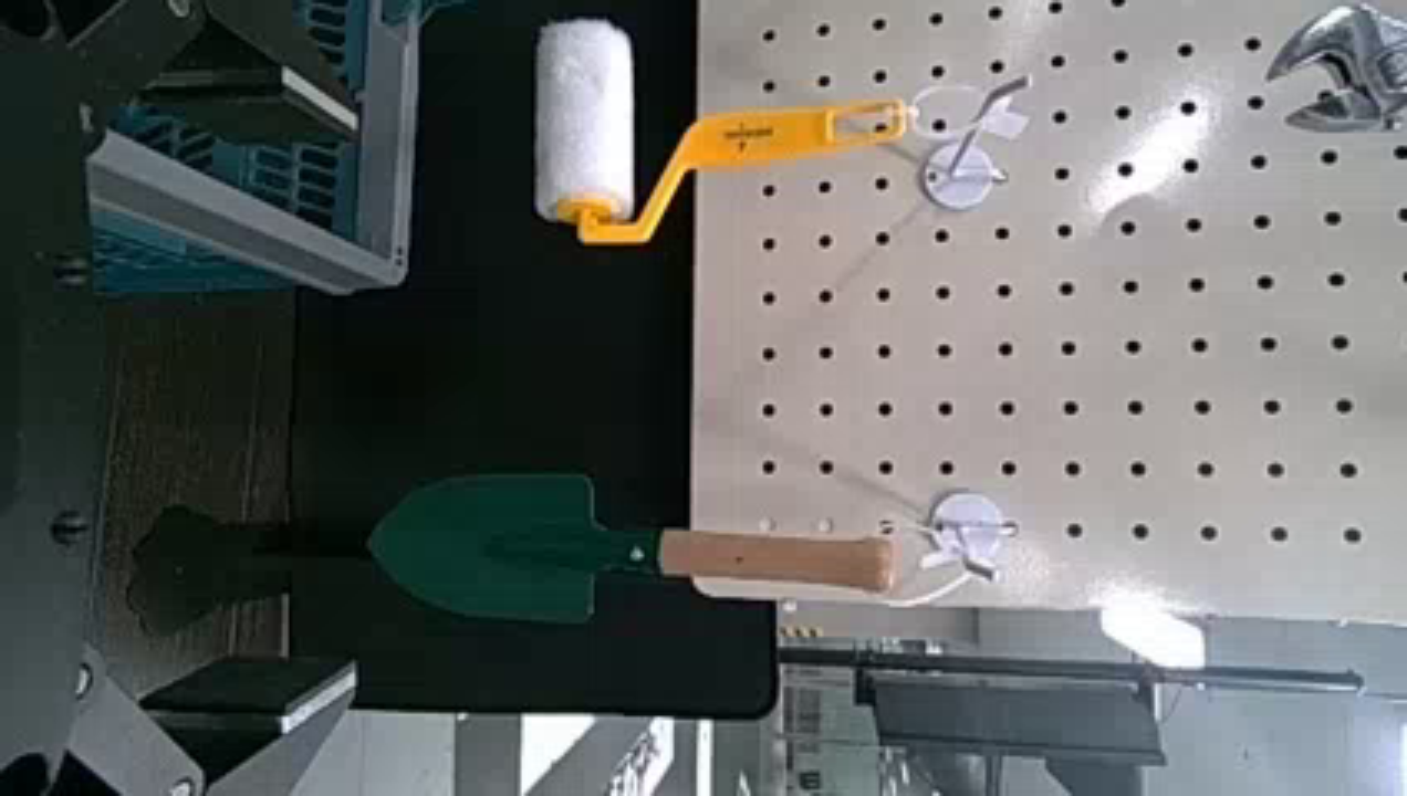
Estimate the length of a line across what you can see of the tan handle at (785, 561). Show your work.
True size ≈ 8.8 cm
Edge pixels: (661, 557), (893, 566)
Size in the image = √((893 − 661)² + (566 − 557)²) = 232 px
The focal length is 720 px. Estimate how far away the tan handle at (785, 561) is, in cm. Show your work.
Depth = focal length × true size / size in the image = 720 × 8.8 / 232 = 27.3 cm
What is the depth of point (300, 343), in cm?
44.5
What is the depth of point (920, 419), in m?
0.353
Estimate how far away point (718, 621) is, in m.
0.404
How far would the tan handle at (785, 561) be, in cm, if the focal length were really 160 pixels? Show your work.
Depth = focal length × true size / size in the image = 160 × 8.8 / 232 = 6.1 cm
